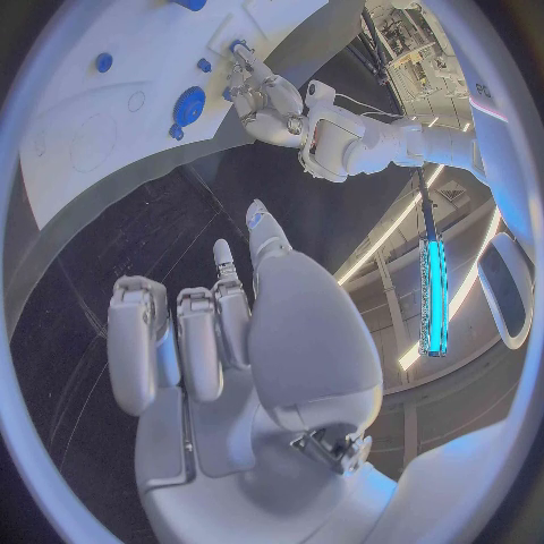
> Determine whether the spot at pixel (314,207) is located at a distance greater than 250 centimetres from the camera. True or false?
False
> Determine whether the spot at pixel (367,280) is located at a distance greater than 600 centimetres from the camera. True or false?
False
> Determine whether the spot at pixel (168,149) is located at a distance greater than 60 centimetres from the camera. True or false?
False
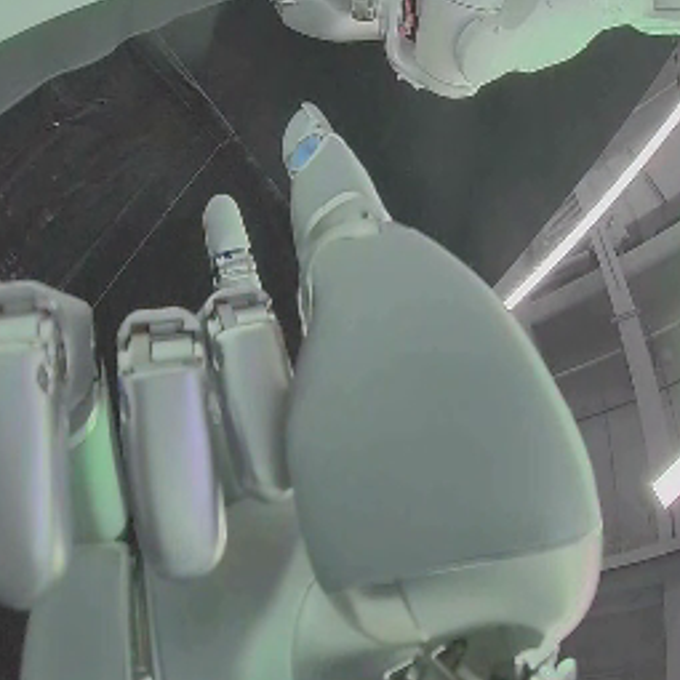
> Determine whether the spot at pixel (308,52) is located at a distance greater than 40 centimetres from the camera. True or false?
True
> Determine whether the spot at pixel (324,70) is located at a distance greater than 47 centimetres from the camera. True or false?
True
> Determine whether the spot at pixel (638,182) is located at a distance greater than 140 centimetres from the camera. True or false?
True
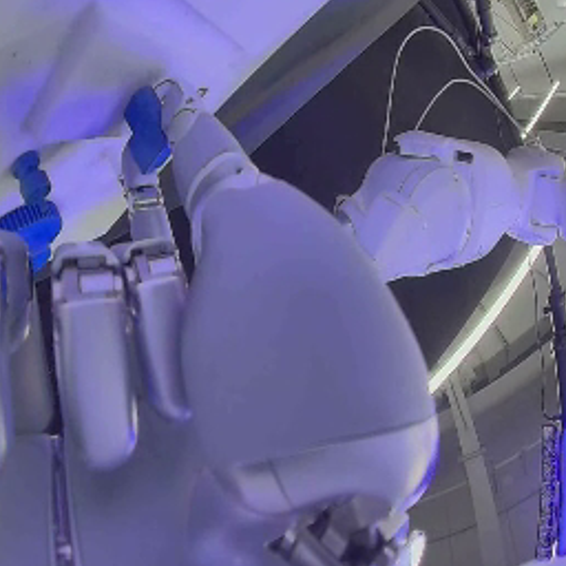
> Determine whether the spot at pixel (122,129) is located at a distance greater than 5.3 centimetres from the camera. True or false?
True
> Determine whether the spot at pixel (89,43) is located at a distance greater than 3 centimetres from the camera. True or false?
True
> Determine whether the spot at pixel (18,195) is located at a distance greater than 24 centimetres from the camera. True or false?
False
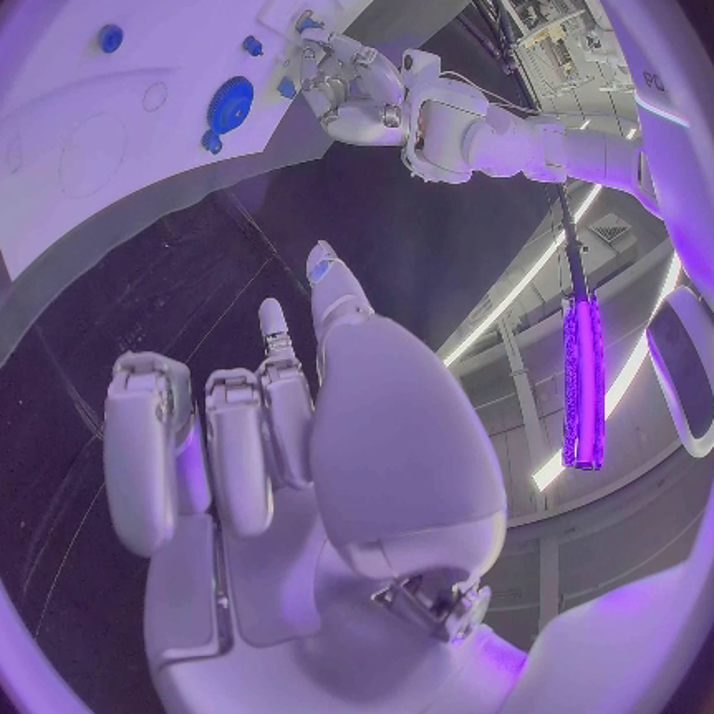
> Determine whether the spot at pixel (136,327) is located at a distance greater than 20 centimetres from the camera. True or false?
True
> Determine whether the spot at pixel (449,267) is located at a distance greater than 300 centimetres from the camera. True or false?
False
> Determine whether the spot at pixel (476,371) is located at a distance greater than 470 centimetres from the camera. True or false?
False
